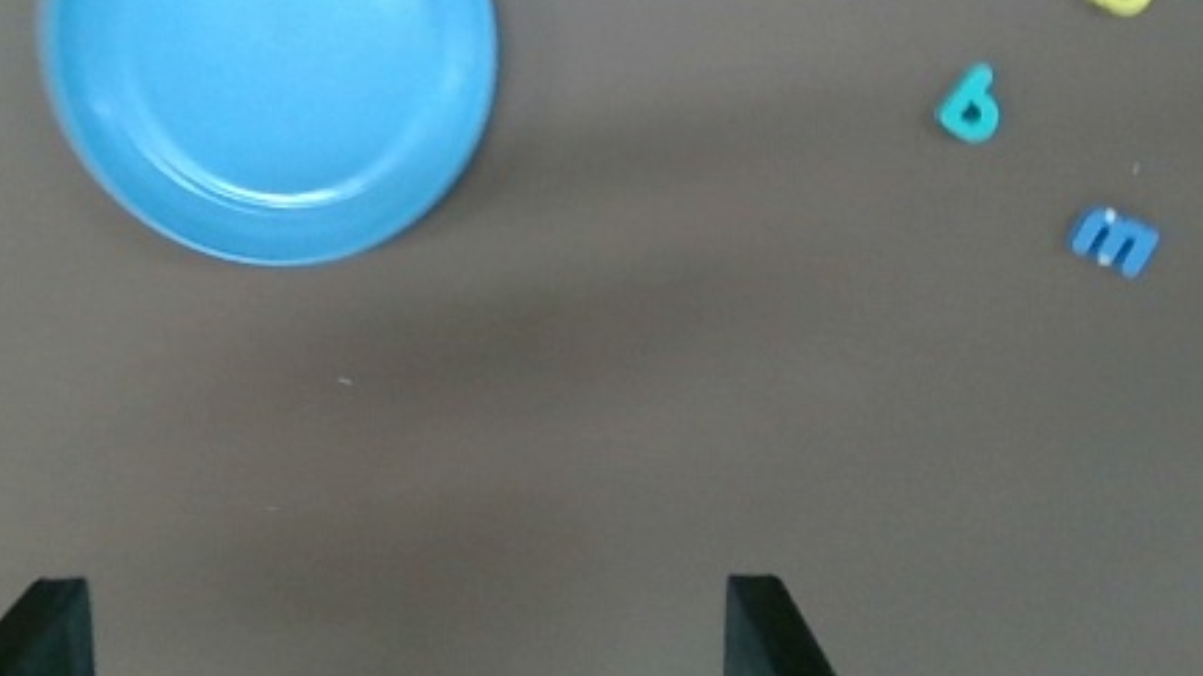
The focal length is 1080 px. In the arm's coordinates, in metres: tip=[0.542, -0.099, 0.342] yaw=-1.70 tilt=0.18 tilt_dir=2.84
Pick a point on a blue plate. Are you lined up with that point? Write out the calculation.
Blue plate: pixel (270, 18)
Going straight down, the gripper lands at: (478, 141)
Offset right in the image ≈ -0.094 m
Offset up in the image ≈ 0.055 m
Image right, in the arm's axes = (cos(yaw), sin(yaw)) = (cos(-1.70), sin(-1.70)) = (-0.129, -0.992)
Image up, in the arm's axes = (-sin(yaw), cos(yaw)) = (0.992, -0.129)
Move = offset right · image right + offset up · image up = -0.094 · (-0.129, -0.992) + 0.055 · (0.992, -0.129) = (0.067, 0.086) m
Goal = tip + move = (0.542, -0.099) + (0.067, 0.086) = (0.609, -0.013) m
Length of the move = √(0.067² + 0.086²) = 0.109 m
Lined up (within 0.02 m)? 0.109 ≥ 0.02, so no
